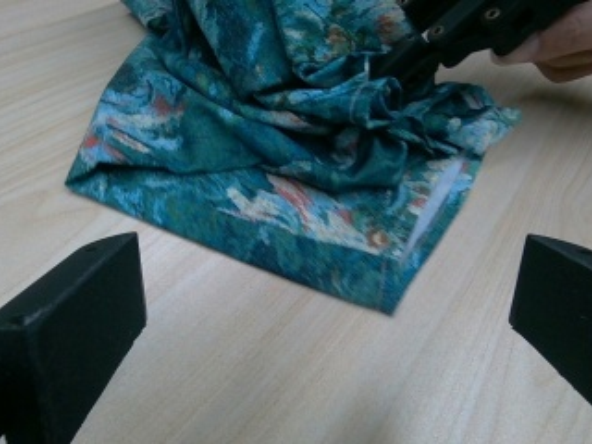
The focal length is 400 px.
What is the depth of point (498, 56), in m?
0.198
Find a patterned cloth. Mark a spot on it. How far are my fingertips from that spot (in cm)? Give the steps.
Where the fingertips would meet: at (326, 248), depth ≈ 11.4 cm
Patterned cloth: at (289, 158), depth ≈ 18.0 cm
Forward = object depth − fingertip depth = 18.0 − 11.4 = 6.6 cm
Right of the fingertips ≈ -1.1 cm
Down from the fingertips ≈ -3.6 cm
Distance = √(forward² + right² + down²) = √(6.6² + (-1.1)² + (-3.6)²) = 7.6 cm
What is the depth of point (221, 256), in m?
0.155
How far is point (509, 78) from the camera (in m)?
0.256
